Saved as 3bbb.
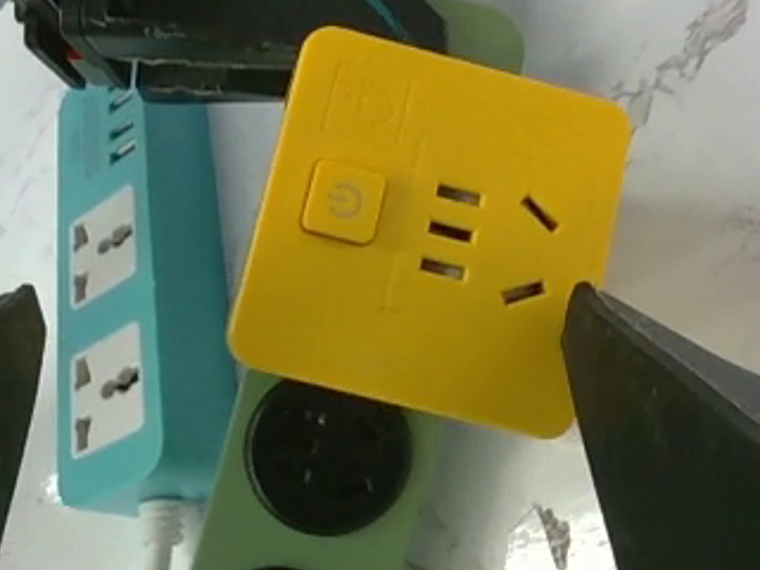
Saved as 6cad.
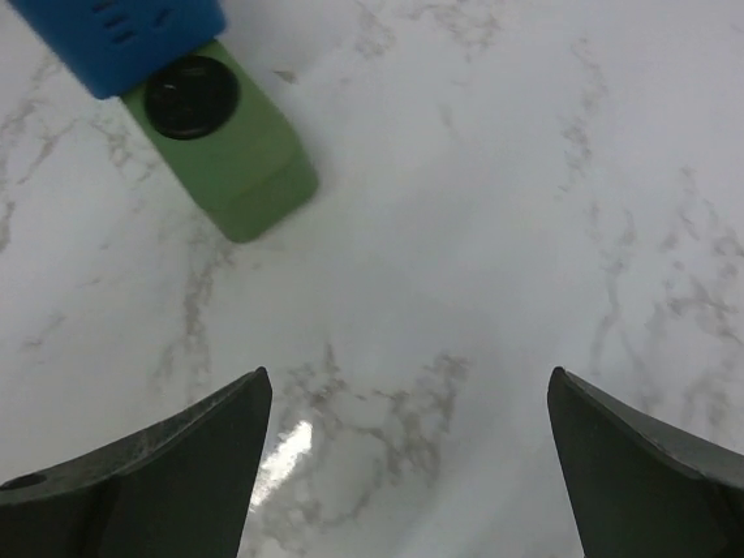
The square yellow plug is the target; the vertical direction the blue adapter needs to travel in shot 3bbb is up.
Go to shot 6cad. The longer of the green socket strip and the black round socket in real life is the green socket strip.
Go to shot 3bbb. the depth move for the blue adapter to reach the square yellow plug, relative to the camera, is closer
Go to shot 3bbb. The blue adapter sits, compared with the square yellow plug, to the left in the photo.
